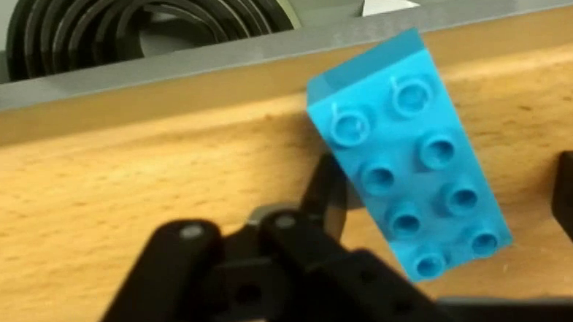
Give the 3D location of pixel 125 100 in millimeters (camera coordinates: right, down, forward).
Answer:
(-52, -20, 185)

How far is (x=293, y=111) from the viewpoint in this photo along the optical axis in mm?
153

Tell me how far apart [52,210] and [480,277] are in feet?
0.454

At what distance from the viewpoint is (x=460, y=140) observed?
136 millimetres

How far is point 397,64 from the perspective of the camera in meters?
0.129

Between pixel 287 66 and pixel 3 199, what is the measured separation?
9.6 centimetres

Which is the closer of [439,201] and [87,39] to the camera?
[439,201]

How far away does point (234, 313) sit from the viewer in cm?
11.8

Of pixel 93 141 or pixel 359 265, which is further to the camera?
pixel 93 141

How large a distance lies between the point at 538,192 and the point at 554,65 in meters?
0.041

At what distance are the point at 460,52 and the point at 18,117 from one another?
15.0 cm

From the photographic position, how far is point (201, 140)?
158 mm

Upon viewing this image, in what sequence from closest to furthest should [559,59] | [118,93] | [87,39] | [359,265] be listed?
[359,265] < [559,59] < [118,93] < [87,39]

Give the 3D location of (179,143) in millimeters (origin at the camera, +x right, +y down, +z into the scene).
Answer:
(-30, -5, 159)

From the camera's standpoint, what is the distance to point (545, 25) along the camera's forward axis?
0.515ft

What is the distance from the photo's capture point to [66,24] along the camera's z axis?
0.282m

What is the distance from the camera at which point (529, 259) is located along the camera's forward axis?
0.171 meters
